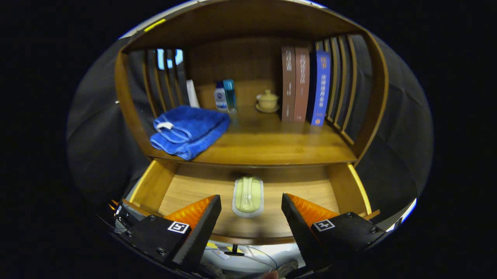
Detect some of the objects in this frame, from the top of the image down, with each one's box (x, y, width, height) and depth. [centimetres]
brown book: [282, 46, 13, 76]; 22.8 cm
brown book: [293, 47, 17, 75]; 22.3 cm
blue book: [306, 50, 25, 76]; 21.3 cm
teal bottle: [223, 79, 14, 35]; 36.2 cm
white tube: [186, 79, 14, 29]; 41.4 cm
white blue-capped bottle: [214, 81, 14, 30]; 41.6 cm
yellow gaiwan teacup: [257, 90, 22, 20]; 38.4 cm
blue towel: [150, 106, 80, 54]; 25.1 cm
wooden drawer: [129, 159, 243, 86]; 29.1 cm
pale green pouch: [232, 176, 32, 42]; 25.1 cm

